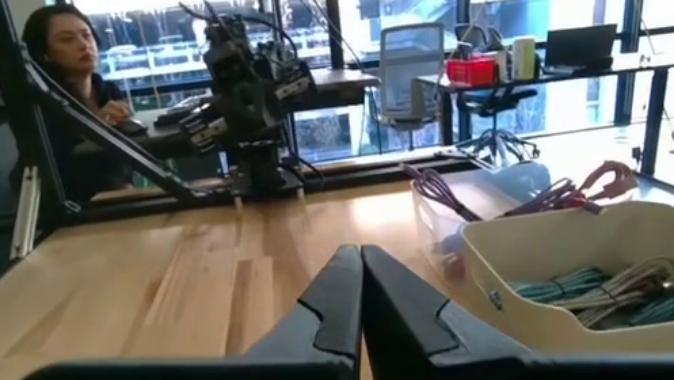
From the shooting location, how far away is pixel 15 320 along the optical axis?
464 millimetres

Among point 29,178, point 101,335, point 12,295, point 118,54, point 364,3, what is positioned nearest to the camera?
point 101,335

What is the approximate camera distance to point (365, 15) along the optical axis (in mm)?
3670

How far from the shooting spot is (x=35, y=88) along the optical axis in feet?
2.145

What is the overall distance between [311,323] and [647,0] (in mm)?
4732

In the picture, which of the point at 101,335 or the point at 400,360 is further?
the point at 101,335

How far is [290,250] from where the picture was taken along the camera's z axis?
568mm

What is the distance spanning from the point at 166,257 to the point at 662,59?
320.1 cm

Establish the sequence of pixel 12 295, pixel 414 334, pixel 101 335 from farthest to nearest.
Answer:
pixel 12 295 > pixel 101 335 > pixel 414 334

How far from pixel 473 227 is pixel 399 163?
467 millimetres

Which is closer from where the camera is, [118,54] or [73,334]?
[73,334]

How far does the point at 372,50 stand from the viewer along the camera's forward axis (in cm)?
374.1

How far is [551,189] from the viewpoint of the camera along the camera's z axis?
0.453 metres

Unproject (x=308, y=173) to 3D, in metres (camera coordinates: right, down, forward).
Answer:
(-0.054, -0.032, 0.826)

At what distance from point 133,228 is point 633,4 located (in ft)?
14.606

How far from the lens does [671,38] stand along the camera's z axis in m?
3.734

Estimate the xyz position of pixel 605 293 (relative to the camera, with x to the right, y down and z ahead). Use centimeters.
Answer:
(22.2, 8.6, 36.8)

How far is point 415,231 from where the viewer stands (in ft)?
1.927

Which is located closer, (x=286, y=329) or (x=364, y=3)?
(x=286, y=329)

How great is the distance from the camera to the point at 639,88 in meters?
3.806

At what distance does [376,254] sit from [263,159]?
26.29 inches

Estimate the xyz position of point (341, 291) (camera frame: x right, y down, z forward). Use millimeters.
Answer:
(1, 18, 78)

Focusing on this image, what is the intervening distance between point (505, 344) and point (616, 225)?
422 millimetres
